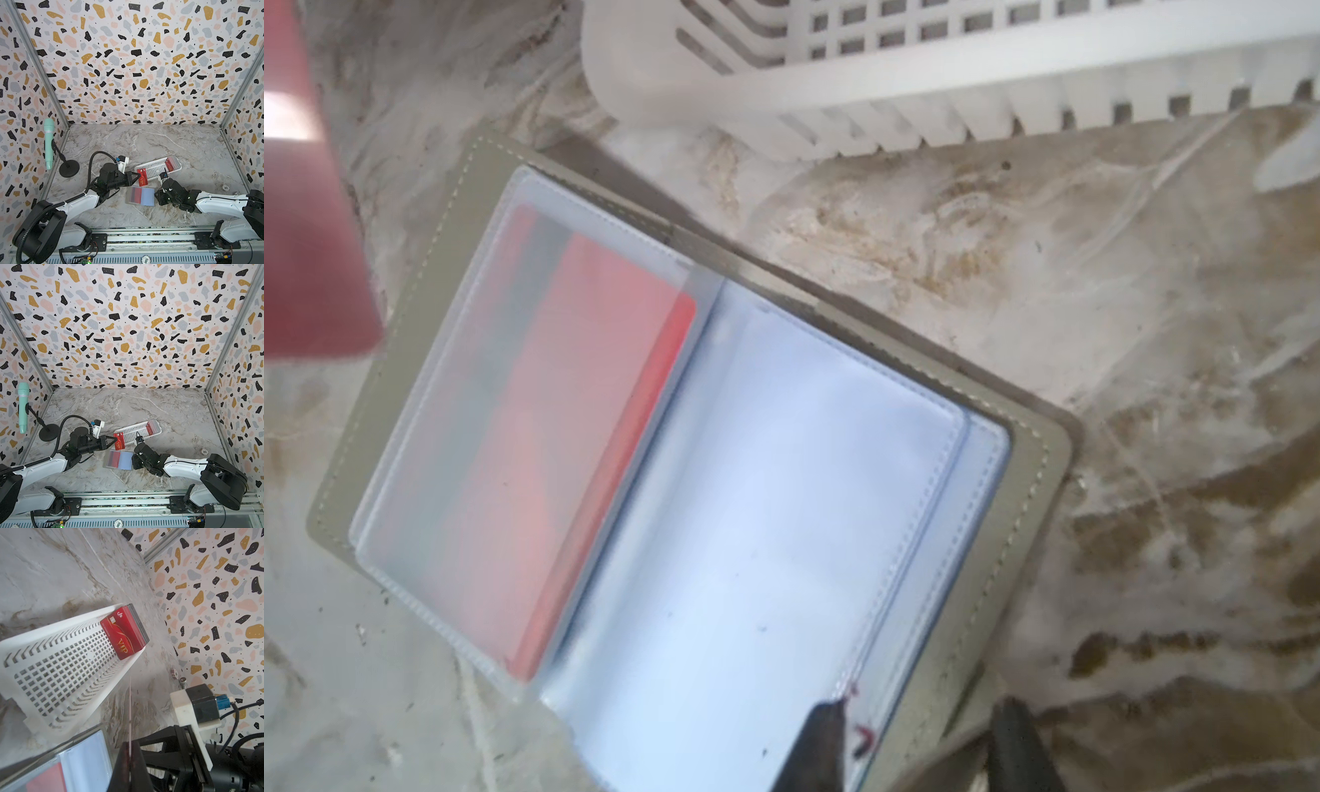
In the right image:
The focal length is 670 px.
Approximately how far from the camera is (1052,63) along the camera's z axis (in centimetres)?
8.3

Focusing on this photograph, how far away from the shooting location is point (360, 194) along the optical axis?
23.4 centimetres

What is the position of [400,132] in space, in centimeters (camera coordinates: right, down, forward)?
(-11.6, -7.6, 22.8)

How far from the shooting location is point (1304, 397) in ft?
0.316

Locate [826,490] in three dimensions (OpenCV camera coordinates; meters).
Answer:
(0.008, 0.017, 0.135)

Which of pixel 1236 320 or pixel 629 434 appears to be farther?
pixel 629 434

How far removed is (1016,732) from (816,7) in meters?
0.142

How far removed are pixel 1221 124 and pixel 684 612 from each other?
13.7 cm

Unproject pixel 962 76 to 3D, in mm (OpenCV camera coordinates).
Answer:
(24, -42, 90)

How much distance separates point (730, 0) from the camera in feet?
0.499

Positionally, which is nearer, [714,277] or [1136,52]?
[1136,52]

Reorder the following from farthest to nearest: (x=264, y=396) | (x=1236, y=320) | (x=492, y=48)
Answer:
(x=264, y=396), (x=492, y=48), (x=1236, y=320)

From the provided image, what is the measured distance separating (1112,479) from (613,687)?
0.111 metres

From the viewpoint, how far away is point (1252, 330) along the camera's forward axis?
0.332 feet

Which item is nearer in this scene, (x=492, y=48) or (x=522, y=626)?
(x=522, y=626)

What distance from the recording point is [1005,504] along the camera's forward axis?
12.0cm

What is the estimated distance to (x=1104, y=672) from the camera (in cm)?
10.9

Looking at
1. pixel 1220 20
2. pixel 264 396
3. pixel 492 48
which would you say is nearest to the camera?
pixel 1220 20

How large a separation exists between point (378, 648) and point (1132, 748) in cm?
18.9

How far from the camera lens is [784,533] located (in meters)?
0.138

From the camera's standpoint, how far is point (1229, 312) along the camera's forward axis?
10.3 centimetres

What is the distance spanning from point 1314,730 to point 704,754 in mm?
109

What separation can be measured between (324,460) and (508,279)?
93 mm
